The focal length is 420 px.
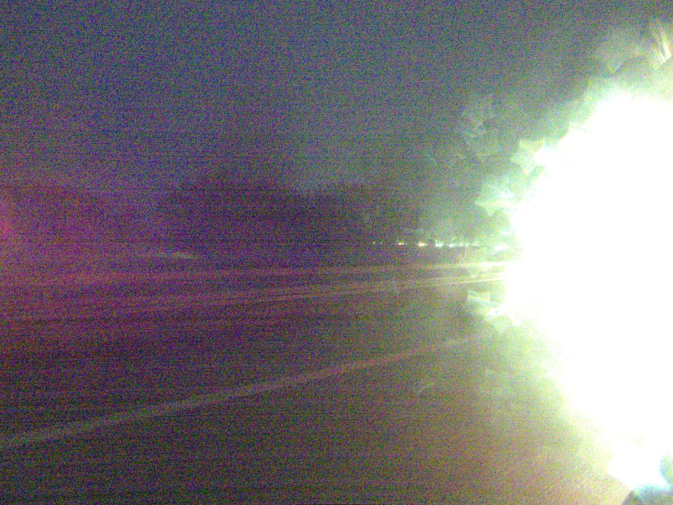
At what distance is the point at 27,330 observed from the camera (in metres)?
6.59

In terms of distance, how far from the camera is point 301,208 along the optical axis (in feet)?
40.6

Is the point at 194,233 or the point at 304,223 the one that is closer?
the point at 194,233

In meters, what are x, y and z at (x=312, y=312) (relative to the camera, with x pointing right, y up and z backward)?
(-0.56, -1.35, -9.87)

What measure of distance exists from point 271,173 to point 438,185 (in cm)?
1107

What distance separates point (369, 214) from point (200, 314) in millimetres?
15034

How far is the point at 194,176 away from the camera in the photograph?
37.9 feet

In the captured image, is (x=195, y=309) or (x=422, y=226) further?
(x=422, y=226)

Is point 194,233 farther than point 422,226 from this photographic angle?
No

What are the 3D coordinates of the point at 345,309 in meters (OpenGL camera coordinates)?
(0.23, -1.36, -10.46)

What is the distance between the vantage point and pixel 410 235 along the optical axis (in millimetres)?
20459

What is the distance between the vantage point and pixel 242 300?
29.5 feet

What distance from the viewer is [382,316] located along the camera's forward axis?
10.8 metres

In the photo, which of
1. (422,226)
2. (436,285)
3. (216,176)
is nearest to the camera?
(216,176)

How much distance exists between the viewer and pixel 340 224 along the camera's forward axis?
2159cm

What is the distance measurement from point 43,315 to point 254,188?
704 centimetres

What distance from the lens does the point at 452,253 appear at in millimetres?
14866

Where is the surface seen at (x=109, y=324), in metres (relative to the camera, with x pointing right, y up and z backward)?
(-4.08, -1.24, -7.57)

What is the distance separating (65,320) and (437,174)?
16844 mm

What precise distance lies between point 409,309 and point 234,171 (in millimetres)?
6865

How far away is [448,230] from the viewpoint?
22.2 meters

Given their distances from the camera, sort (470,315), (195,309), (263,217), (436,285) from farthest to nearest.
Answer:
1. (436,285)
2. (263,217)
3. (470,315)
4. (195,309)

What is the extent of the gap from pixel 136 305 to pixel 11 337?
5.96 feet
